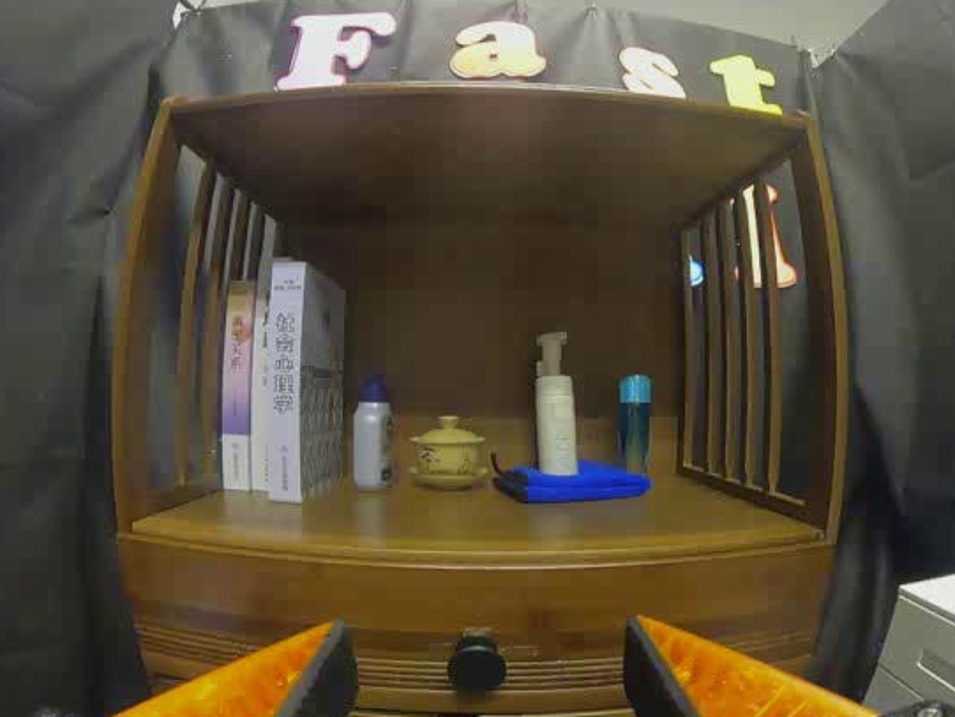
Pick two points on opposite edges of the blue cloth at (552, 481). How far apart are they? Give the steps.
Real span ≈ 15.4 cm
Edges: (497, 486), (645, 475)
Apparent span = √((645 − 497)² + (486 − 475)²) = 148 px
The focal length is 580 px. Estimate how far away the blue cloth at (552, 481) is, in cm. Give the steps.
Depth = focal length × real span / apparent span = 580 × 15.4 / 148 = 60.4 cm
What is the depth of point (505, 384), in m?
0.739
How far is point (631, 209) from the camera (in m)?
0.659
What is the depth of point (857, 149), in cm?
112.0
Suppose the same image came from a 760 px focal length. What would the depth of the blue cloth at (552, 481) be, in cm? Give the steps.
Depth = focal length × real span / apparent span = 760 × 15.4 / 148 = 79.1 cm
